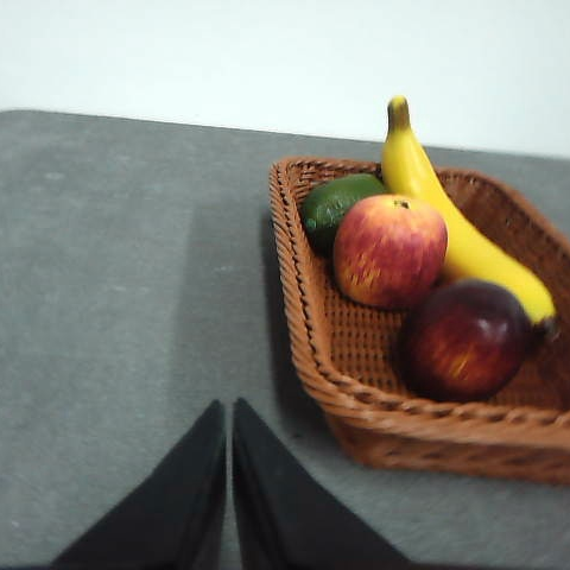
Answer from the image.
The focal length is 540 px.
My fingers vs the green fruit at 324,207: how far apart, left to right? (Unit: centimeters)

6.7 to the right

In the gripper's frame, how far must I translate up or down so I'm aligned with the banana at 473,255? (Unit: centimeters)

3.4 down

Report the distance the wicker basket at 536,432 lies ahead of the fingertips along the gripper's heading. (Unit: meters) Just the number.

0.070

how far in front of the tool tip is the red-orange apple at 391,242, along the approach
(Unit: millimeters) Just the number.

203

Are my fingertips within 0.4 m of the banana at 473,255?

yes

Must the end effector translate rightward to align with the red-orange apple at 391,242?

yes

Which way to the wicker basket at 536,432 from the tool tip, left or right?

right

